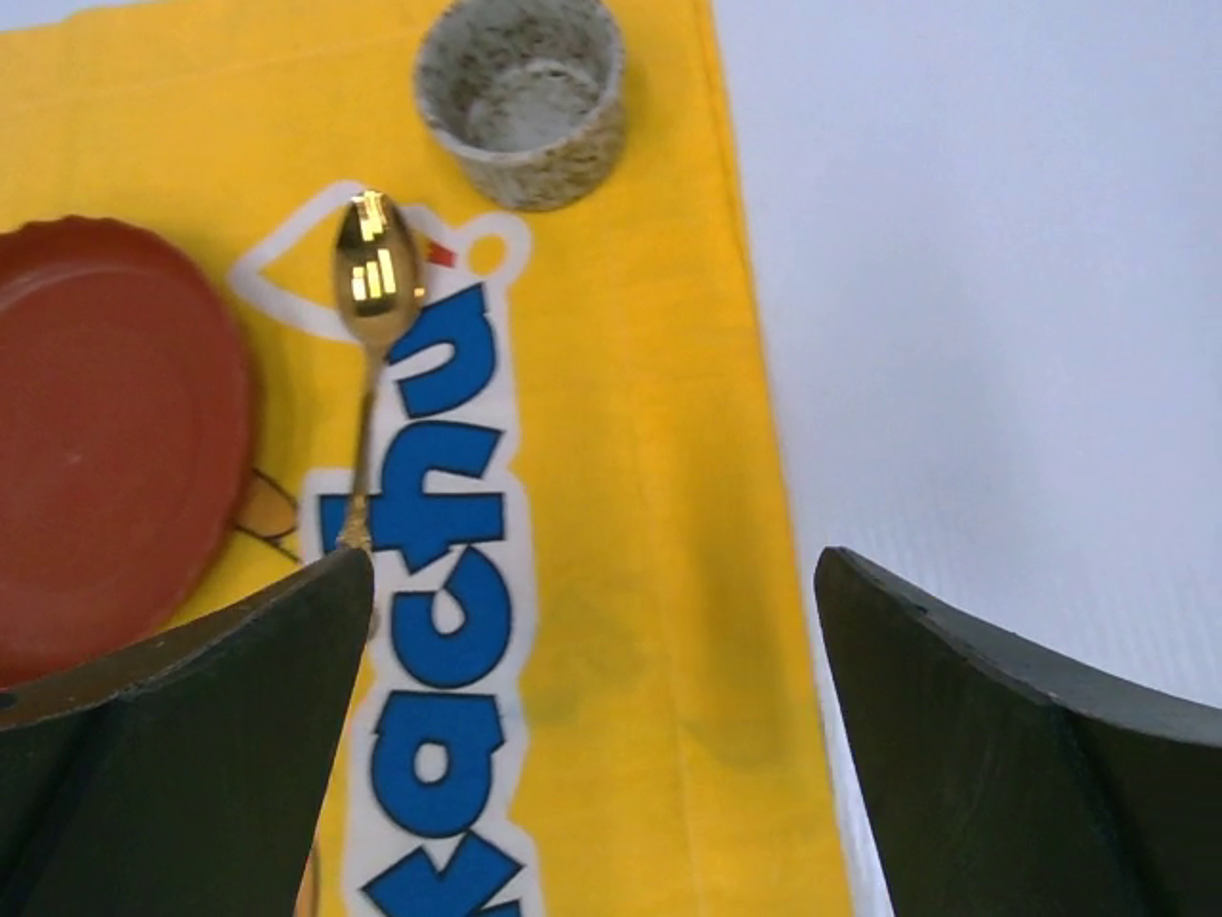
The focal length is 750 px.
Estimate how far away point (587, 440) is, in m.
0.256
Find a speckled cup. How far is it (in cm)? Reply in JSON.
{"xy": [520, 96], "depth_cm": 28.3}
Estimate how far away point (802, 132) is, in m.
0.271
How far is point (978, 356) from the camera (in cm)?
24.5
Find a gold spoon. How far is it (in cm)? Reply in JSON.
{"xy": [375, 325], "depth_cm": 26.8}
